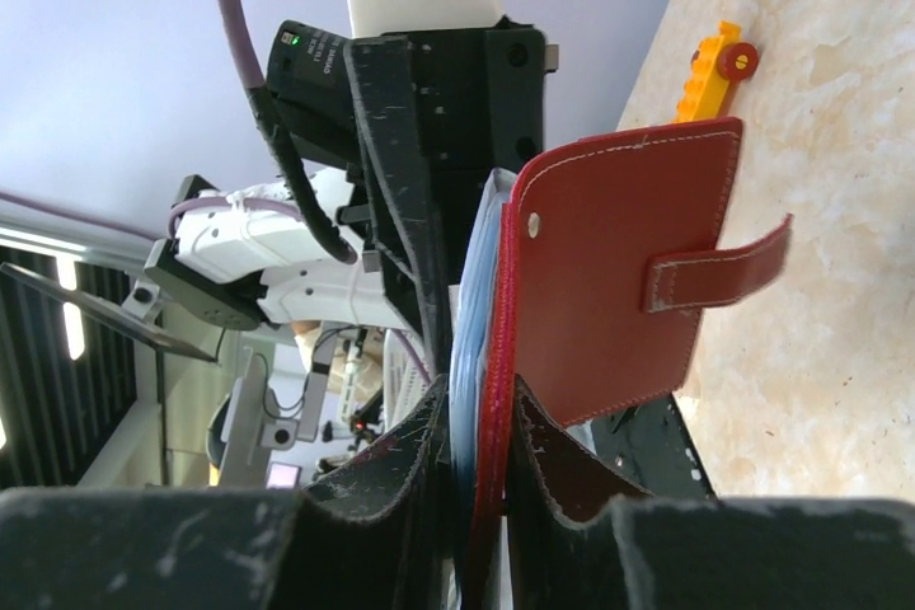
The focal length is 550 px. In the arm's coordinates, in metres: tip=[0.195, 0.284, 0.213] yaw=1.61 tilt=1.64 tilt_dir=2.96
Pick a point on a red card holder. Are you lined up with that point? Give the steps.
Red card holder: at (618, 292)
Where the gripper would land if lowered straight down: right of the picture
Gap right in the picture ≈ 0.022 m (measured in the arm's xy plane; from this camera angle, the point appears left of the landing spot)
Gap up in the picture ≈ 0.030 m
Picture right, in the arm's axes = (cos(yaw), sin(yaw)) = (cos(1.61), sin(1.61)) = (-0.039, 0.999)
Picture up, in the arm's axes = (-sin(yaw), cos(yaw)) = (-0.999, -0.039)
Move = gap right * picture right + gap up * picture up = 0.022 * (-0.039, 0.999) + 0.030 * (-0.999, -0.039) = (-0.031, 0.021) m
Target = tip + move = (0.195, 0.284) + (-0.031, 0.021) = (0.164, 0.305) m
Distance to move = sqrt((-0.031)^2 + 0.021^2) = 0.037 m
Lined up (within 0.02 m)? 0.037 >= 0.02, so no
